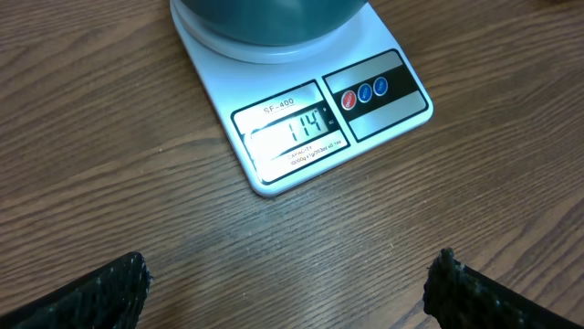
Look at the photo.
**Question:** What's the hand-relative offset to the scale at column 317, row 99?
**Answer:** Travel 0.7 in right, 0.8 in up and 5.6 in forward.

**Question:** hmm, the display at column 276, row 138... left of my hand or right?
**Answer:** Left, judging by the image.

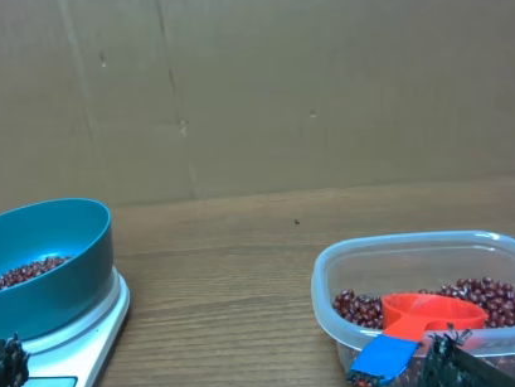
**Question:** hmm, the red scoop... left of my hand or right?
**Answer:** Right, judging by the image.

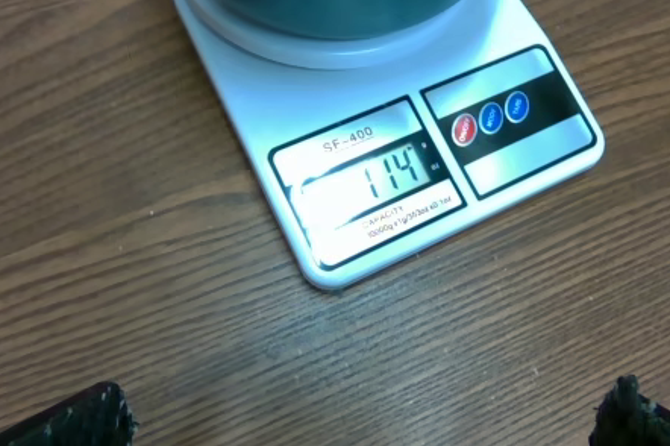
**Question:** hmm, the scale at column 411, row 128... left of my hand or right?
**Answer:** Right, judging by the image.

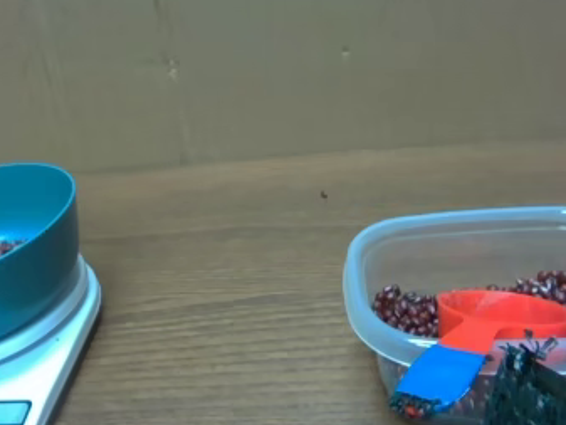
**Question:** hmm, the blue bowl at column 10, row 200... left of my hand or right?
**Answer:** Left, judging by the image.

